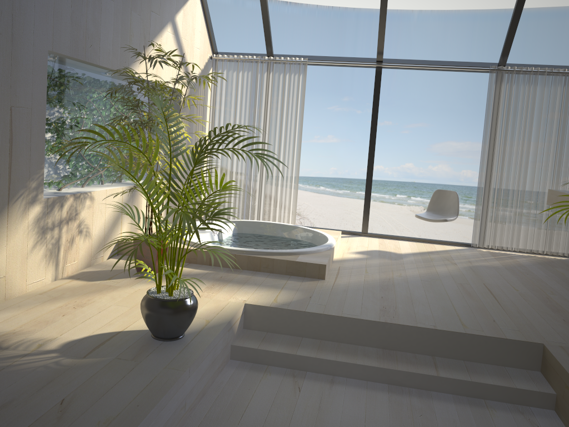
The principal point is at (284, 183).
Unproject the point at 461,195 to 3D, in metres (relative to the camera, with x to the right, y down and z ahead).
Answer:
(5.56, 0.36, 15.45)

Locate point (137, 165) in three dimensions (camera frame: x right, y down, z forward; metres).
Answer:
(-0.71, -0.09, 2.36)

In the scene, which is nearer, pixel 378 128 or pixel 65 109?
pixel 65 109

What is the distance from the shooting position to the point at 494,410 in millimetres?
2625

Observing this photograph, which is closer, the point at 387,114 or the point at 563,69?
the point at 563,69

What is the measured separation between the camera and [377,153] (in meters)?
16.0

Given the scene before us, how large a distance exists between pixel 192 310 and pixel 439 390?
4.78 ft

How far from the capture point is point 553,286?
427 centimetres

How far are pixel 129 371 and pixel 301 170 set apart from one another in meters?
14.1

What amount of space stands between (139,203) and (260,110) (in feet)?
6.86

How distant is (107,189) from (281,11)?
12.9 meters

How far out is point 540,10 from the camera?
1435 cm

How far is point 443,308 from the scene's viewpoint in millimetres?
3446

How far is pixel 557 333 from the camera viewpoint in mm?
3097

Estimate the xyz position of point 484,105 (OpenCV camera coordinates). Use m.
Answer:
(6.14, -2.41, 15.07)

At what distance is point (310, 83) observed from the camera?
52.3 ft

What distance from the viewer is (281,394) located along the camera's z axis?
8.61 ft

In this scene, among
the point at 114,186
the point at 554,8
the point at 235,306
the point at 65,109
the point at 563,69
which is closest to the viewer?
the point at 235,306

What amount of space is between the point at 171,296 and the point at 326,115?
1394cm

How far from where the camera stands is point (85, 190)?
150 inches

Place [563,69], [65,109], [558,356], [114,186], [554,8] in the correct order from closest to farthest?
[558,356] < [65,109] < [114,186] < [563,69] < [554,8]

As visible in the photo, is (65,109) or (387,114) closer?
(65,109)

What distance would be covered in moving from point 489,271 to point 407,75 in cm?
1201
